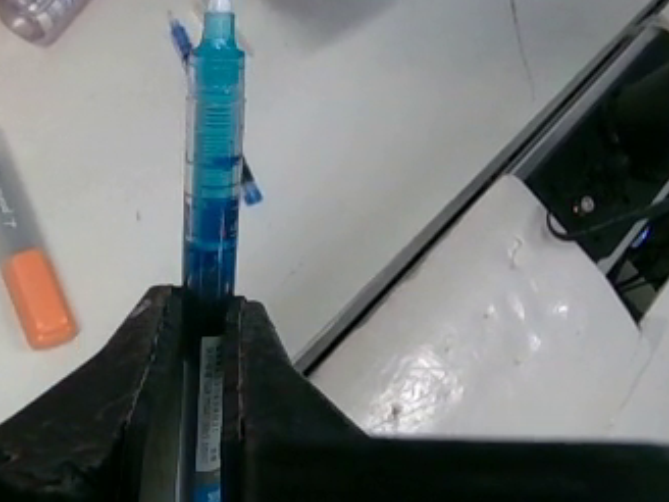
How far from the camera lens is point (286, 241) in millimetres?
443

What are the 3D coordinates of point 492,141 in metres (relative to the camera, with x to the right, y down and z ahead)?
(0.100, -0.070, 0.525)

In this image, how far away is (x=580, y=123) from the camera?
1.797 feet

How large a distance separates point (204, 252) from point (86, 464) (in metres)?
0.072

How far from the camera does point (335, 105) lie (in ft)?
1.583

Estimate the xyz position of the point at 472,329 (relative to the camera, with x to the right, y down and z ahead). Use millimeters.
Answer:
(78, 45, 475)

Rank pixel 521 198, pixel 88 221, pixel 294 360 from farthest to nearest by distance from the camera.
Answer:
1. pixel 521 198
2. pixel 294 360
3. pixel 88 221

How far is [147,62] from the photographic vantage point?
0.438 meters

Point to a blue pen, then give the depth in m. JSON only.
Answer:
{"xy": [213, 176], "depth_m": 0.133}

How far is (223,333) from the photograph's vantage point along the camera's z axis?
0.131 m

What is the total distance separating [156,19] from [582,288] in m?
0.304

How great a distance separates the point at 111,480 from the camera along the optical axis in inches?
2.41

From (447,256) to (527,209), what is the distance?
0.066 m

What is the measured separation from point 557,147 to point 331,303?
197 mm

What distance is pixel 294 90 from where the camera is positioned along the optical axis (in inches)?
18.63

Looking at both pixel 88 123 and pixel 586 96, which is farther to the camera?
pixel 586 96

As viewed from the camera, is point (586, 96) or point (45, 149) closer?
point (45, 149)

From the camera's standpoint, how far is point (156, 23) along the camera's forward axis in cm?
44.6
